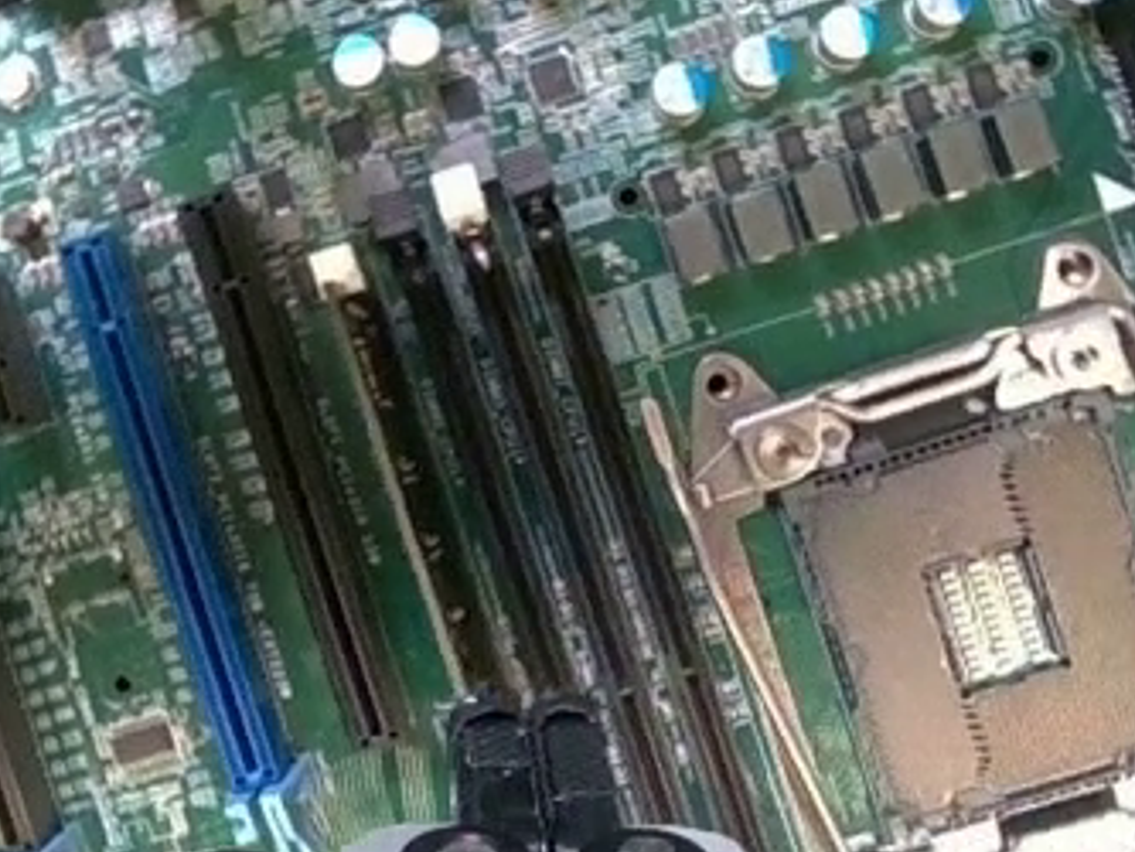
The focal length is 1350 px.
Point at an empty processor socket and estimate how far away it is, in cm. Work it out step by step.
Position in the image: (1007, 594)
Edges: (937, 445), (1052, 791)
Apparent size = √((1052 − 937)² + (791 − 445)²) = 365 px
Real size ≈ 5.6 cm
Distance = focal length × real size / apparent size = 1350 × 5.6 / 365 = 20.7 cm
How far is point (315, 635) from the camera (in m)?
0.216
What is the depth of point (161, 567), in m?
0.207
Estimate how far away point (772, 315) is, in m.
0.209
